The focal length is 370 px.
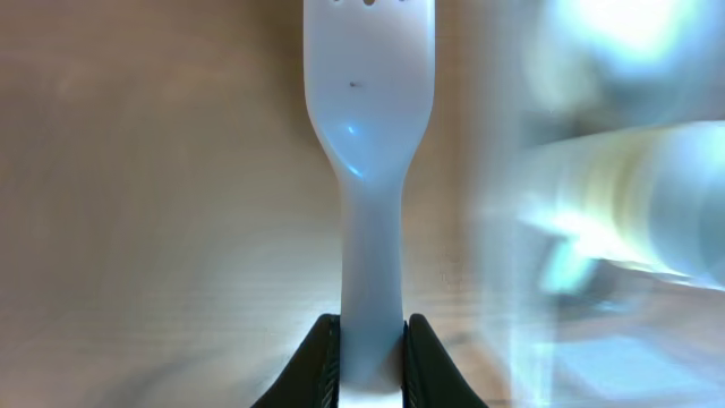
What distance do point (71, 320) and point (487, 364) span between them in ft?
1.015

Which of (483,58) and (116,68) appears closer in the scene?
(116,68)

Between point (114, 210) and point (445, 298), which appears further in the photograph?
point (445, 298)

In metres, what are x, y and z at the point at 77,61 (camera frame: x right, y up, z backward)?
(-0.182, 0.091, -0.231)

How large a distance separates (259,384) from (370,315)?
8.90 inches

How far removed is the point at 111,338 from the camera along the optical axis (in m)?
0.251

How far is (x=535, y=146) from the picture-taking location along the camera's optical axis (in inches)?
11.40

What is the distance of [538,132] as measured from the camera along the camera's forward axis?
0.948 ft

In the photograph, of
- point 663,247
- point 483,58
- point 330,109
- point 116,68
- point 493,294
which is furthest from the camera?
point 493,294

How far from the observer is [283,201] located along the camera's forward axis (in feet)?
0.859

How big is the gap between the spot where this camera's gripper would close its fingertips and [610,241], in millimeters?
163

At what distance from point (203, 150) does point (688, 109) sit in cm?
38.9

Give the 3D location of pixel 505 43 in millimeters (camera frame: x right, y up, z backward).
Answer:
(108, 122, -277)

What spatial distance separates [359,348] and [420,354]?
0.021 metres

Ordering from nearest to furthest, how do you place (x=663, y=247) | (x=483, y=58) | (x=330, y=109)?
(x=330, y=109), (x=663, y=247), (x=483, y=58)

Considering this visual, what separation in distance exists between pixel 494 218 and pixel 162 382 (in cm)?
27.4

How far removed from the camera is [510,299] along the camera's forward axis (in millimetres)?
300

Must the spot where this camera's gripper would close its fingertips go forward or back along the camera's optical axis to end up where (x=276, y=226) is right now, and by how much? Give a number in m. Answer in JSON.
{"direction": "forward", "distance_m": 0.168}

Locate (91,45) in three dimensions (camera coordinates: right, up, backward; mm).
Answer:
(-173, 102, -232)

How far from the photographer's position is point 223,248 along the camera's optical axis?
0.258m

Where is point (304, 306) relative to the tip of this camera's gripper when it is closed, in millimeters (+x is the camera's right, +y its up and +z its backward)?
(-43, -41, -176)

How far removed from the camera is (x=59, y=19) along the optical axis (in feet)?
0.747

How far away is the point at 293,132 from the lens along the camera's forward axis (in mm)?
258

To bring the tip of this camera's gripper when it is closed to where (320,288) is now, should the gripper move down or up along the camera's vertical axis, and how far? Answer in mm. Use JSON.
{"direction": "down", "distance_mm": 28}

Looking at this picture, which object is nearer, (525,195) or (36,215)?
(36,215)

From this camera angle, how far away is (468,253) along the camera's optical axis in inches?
11.40

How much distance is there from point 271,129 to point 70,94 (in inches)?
4.98
